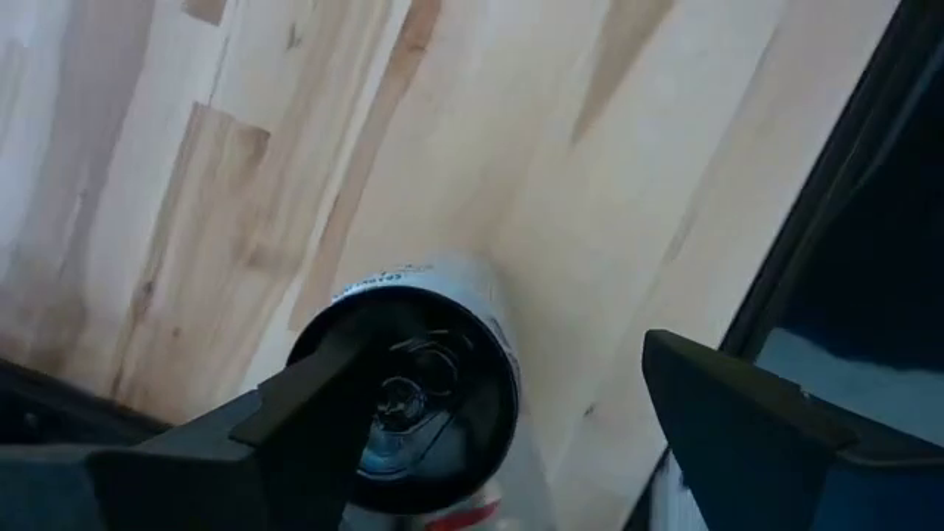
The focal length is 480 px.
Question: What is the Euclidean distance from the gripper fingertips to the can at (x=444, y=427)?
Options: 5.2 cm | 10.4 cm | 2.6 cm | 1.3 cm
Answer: 2.6 cm

